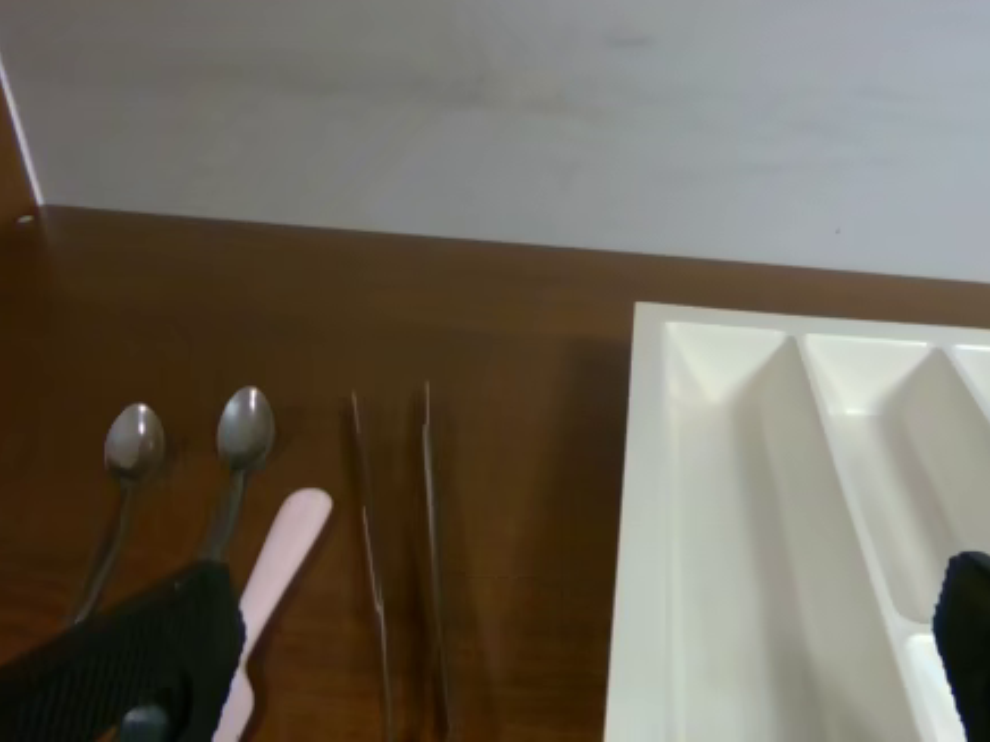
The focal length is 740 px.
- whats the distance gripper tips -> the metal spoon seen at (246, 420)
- About 32.8 cm.
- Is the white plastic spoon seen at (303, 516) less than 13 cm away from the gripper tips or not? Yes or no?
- No.
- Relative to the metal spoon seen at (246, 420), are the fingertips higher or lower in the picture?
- Lower.
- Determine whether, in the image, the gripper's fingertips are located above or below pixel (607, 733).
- Above.
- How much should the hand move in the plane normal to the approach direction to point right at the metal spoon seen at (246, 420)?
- 17.7 cm left, then 13.1 cm down.
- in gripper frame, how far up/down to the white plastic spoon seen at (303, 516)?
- 14.9 cm down.
